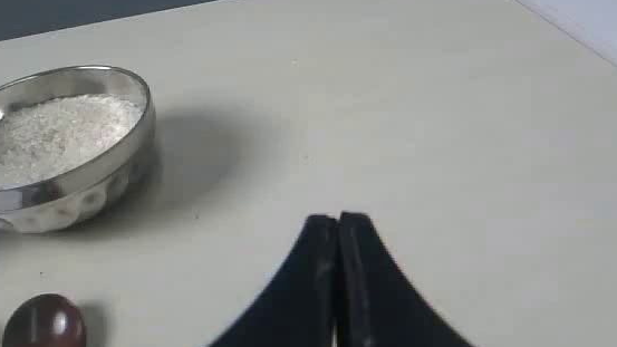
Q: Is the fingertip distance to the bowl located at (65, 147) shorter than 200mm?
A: No
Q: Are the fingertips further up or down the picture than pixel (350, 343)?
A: Up
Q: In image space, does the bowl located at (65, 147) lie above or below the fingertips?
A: Above
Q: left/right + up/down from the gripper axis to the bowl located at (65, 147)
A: Left by 193mm and down by 93mm
